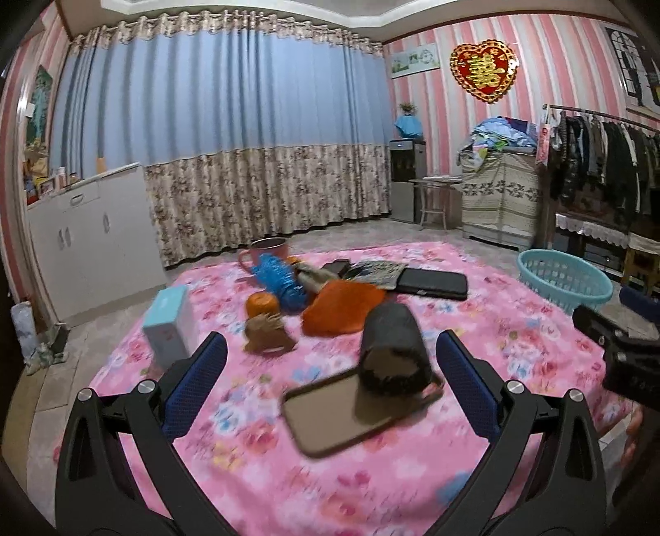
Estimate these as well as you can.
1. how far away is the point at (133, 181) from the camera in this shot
Approximately 1.18 m.
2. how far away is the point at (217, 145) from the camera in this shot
Approximately 1.98 m.
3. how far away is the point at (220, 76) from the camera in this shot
Approximately 1.74 m.
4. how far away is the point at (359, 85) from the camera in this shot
Approximately 2.58 m.
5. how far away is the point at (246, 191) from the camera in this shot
Approximately 2.27 m.
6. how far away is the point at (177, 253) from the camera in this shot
Approximately 2.00 m.
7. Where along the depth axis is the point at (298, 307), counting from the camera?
Approximately 0.37 m.
